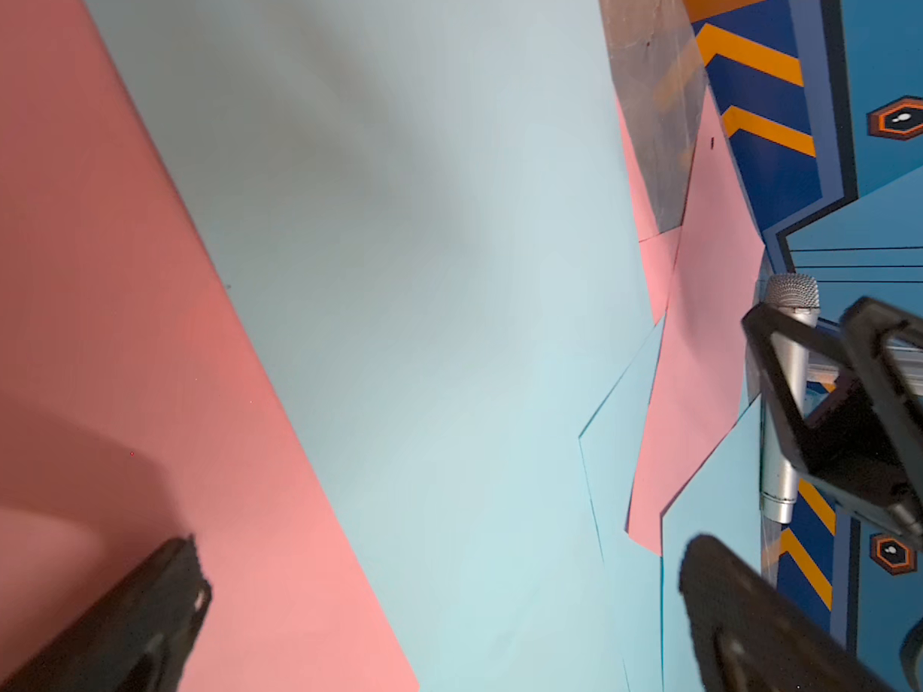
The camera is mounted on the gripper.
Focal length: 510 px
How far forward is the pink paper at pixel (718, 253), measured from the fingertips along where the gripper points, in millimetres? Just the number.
298
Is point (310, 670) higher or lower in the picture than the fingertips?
lower
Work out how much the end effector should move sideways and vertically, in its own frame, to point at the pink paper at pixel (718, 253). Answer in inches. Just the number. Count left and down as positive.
[-8.4, 2.9]
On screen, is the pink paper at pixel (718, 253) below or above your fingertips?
above
